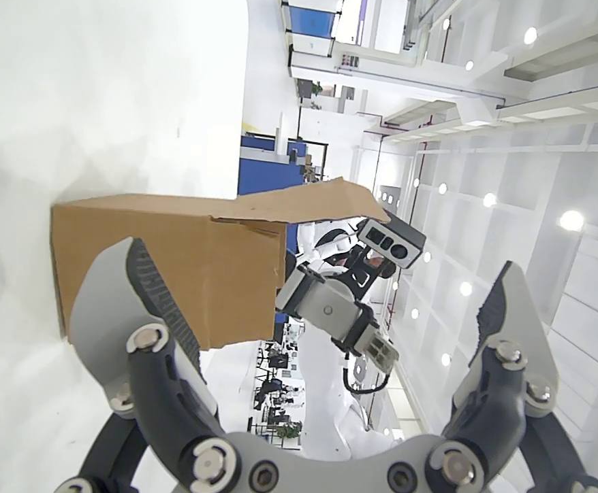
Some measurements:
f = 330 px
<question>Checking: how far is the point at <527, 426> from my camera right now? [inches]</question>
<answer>2.9</answer>
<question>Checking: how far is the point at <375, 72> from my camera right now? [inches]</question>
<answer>212.2</answer>
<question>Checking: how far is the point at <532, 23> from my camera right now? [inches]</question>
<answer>167.5</answer>
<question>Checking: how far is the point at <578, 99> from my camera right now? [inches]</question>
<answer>153.4</answer>
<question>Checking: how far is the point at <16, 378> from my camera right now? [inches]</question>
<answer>6.1</answer>
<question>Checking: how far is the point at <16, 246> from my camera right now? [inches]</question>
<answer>6.0</answer>
